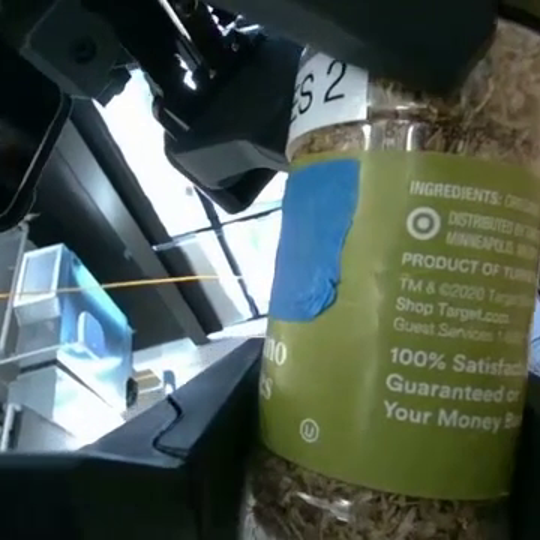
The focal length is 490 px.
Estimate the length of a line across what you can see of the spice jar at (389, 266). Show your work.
True size ≈ 3.9 cm
Edges: (278, 253), (536, 284)
Size in the image = √((536 − 278)² + (284 − 253)²) = 260 px
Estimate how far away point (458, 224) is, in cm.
6.5
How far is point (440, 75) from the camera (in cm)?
6.0
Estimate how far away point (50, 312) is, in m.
3.17
